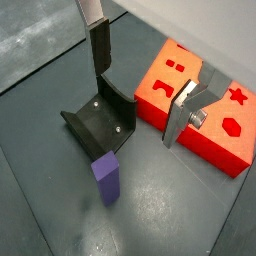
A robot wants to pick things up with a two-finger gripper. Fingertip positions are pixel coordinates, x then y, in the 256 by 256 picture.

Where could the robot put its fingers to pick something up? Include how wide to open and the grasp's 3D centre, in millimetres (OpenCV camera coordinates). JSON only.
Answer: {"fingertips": [[86, 192], [127, 163]], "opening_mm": 66, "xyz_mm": [-25, 54, 227]}

